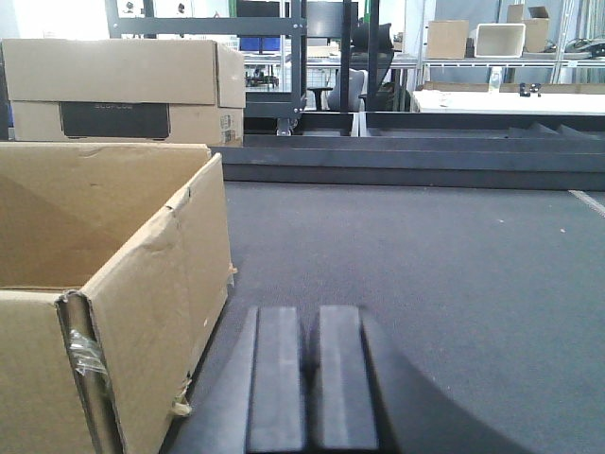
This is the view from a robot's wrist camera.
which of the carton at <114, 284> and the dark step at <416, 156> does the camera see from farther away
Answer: dark step
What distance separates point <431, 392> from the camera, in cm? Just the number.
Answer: 7.9
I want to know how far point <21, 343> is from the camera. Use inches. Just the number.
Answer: 10.5
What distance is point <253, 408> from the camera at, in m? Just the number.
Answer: 0.076
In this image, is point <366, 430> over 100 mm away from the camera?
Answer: no
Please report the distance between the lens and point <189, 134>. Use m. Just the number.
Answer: 1.047
